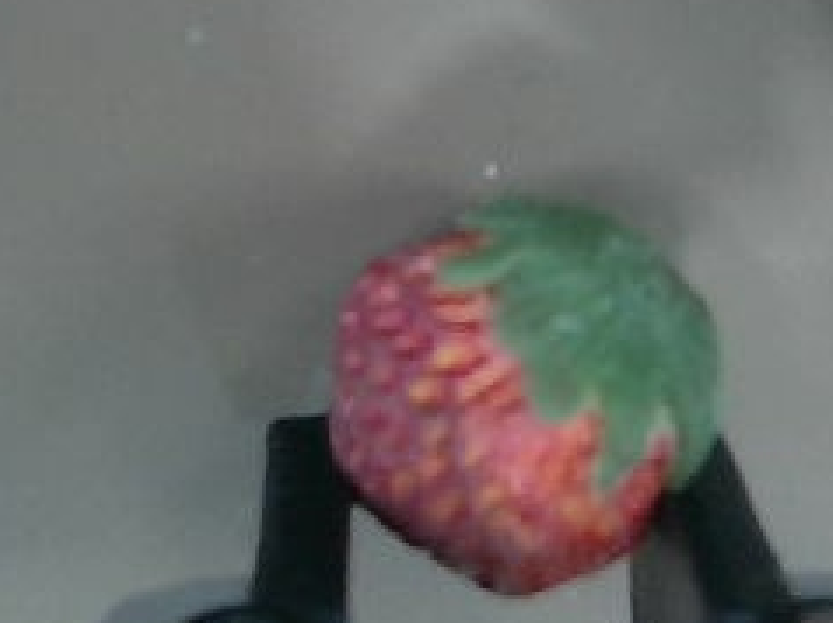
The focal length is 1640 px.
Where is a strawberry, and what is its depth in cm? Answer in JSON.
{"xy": [530, 358], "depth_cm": 13.0}
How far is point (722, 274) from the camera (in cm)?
16.3
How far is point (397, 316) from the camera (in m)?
0.137
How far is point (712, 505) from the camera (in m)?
0.134
